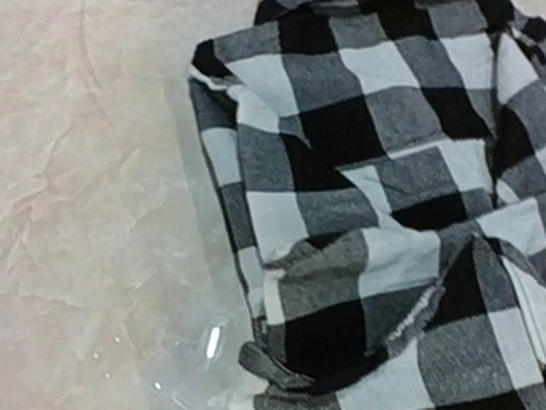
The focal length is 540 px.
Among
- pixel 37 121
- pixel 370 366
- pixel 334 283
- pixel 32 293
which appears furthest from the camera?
pixel 37 121

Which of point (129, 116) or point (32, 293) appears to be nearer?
point (32, 293)

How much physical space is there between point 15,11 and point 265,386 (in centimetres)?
29.6

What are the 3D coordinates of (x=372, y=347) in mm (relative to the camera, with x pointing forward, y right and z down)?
(221, 42, 60)

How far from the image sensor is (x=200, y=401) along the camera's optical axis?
245mm

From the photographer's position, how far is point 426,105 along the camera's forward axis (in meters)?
0.30

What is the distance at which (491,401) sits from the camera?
0.709 ft

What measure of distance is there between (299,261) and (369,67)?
15.3 centimetres

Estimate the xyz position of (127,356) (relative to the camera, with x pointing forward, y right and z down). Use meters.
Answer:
(0.250, -0.071, 0.073)

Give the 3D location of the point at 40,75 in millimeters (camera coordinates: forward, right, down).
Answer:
(311, -145, -82)

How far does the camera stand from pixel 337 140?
30.2cm

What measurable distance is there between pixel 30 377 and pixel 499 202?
0.875ft

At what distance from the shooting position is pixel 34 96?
30.5 centimetres

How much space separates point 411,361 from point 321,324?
1.81 inches

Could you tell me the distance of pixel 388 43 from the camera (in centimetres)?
32.7

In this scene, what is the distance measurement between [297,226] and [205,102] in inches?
3.51

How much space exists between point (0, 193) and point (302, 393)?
196 millimetres

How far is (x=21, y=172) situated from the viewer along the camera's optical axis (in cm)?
28.4

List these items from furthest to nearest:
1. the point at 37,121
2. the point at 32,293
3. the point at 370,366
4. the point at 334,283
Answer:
the point at 37,121, the point at 32,293, the point at 334,283, the point at 370,366

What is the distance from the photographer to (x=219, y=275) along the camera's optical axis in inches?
10.69

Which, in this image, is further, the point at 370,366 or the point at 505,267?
the point at 505,267

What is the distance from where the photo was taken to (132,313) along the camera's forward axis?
259 millimetres
